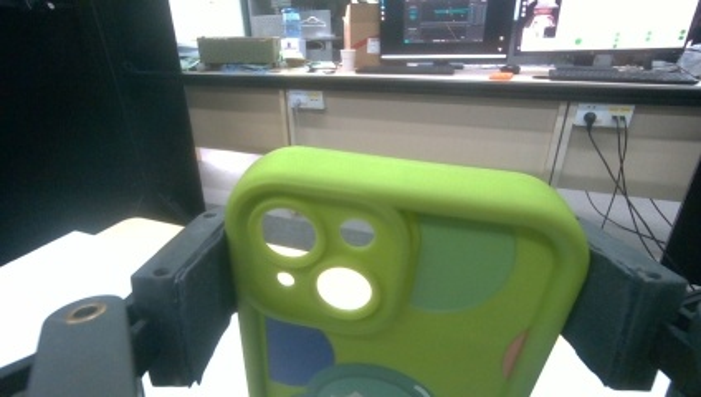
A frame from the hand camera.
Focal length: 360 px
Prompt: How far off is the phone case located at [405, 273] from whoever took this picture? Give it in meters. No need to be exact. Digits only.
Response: 0.08

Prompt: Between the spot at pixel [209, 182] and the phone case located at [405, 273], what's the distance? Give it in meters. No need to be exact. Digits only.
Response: 2.58

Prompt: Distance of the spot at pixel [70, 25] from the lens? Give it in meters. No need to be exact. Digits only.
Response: 1.20

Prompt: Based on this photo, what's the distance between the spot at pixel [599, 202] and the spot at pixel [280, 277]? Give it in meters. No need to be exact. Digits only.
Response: 2.06

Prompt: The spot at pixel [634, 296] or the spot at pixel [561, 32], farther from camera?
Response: spot at pixel [561, 32]

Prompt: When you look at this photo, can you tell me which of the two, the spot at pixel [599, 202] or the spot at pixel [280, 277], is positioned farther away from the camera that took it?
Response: spot at pixel [599, 202]

